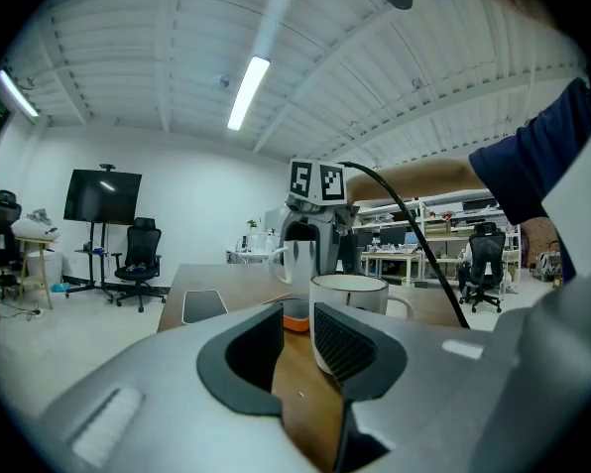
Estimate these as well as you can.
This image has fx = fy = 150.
How far off is the spot at [172, 188] from the spot at [226, 168]?
1. 0.73 m
2. 0.50 m
3. 1.54 m
4. 1.06 m
Answer:
4
Looking at this photo, is the spot at [274, 100] farther from the camera than the spot at [241, 145]?
1. No
2. Yes
Answer:
1
Do you think the spot at [298, 173] or the spot at [172, 188] is closer to the camera?
1. the spot at [172, 188]
2. the spot at [298, 173]
Answer:
2
depth check: the spot at [216, 271] beyond the spot at [226, 168]?
1. No
2. Yes
Answer:
1
what is distance of the spot at [187, 158] to the camera
1. 2.14 m
2. 1.11 m
3. 4.12 m
Answer:
1
Calculate the distance from the spot at [216, 271] to the spot at [274, 100].
1. 2.50 m
2. 1.75 m
3. 3.56 m
4. 1.23 m
Answer:
1
Straight-line distance, the spot at [241, 145] to the spot at [187, 158]?
1. 1.12 m
2. 0.57 m
3. 0.40 m
4. 0.80 m
Answer:
1
